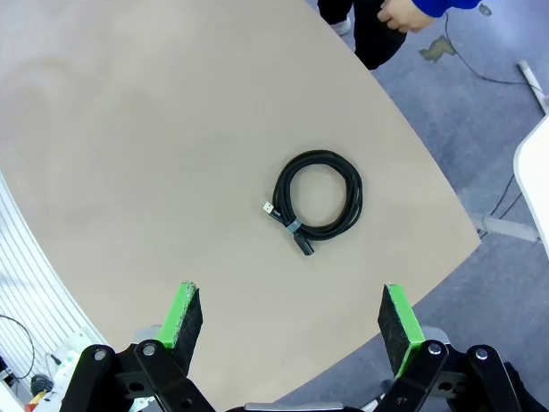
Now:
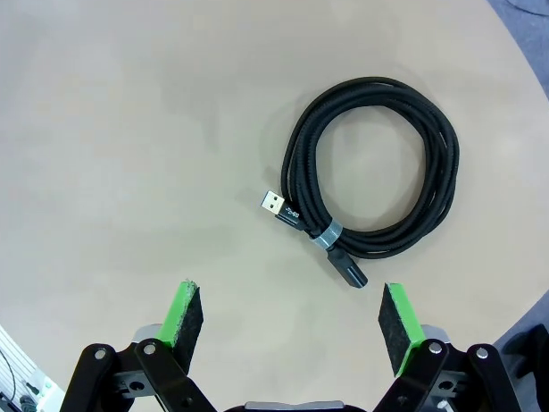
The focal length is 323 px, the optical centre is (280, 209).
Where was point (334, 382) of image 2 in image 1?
[297, 324]
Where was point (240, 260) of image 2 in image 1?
[248, 238]
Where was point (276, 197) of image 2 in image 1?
[269, 205]
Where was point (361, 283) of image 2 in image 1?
[310, 252]
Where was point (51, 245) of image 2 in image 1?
[132, 225]
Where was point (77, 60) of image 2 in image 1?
[167, 122]
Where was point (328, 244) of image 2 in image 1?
[293, 230]
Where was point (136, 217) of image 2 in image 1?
[193, 211]
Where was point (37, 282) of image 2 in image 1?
[113, 250]
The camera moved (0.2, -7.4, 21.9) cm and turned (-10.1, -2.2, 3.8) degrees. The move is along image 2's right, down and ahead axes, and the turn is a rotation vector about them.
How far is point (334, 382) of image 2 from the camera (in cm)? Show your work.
In image 1: (297, 324)
Lens distortion: too large to triangulate
Estimated depth: about 26.9 cm
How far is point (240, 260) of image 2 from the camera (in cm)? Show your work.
In image 1: (248, 238)
Lens distortion: small
With the camera's turn undone = (248, 238) rotated by (10.1, 2.2, -3.8) degrees = (261, 183)
Parallax in y = 183 - 260 = -77 px
Pixels from centre = 183 - 209 = -26 px
Depth = (focal length * move down - pixels from centre * move ahead) / parallax = (323 * (-7.4) - (-26) * 21.9) / (-77) = (-2390.2 - (-569.4)) / (-77) = -1820.8 / (-77) = 23.6 cm
